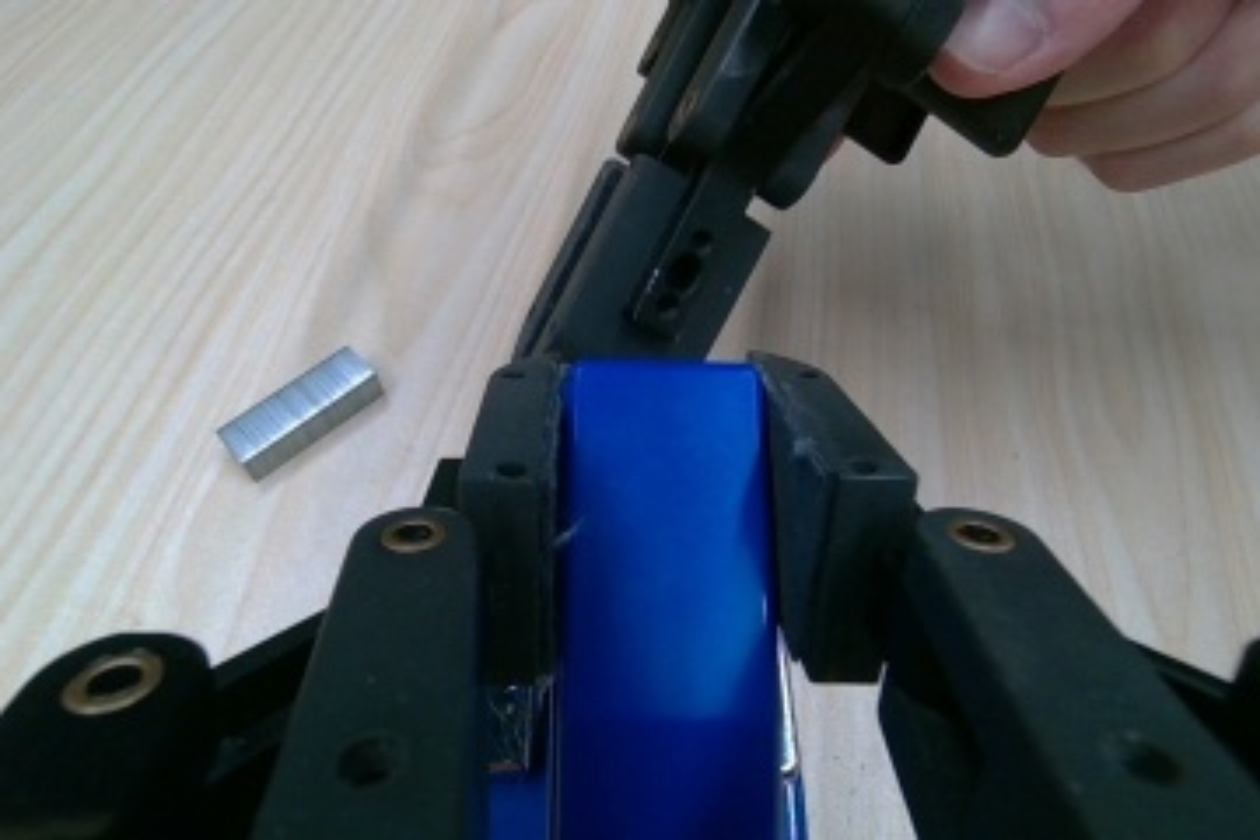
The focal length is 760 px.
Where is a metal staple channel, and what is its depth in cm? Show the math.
Position in the image: (278, 428)
Endpoints: (236, 456), (370, 367)
Apparent size = sqrt((370 - 236)^2 + (456 - 367)^2) = 161 px
Actual size: about 3.5 cm
Distance from the camera = focal length * actual size / apparent size = 760 * 3.5 / 161 = 16.5 cm
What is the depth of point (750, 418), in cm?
7.9
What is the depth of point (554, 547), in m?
0.072
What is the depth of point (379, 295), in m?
0.203
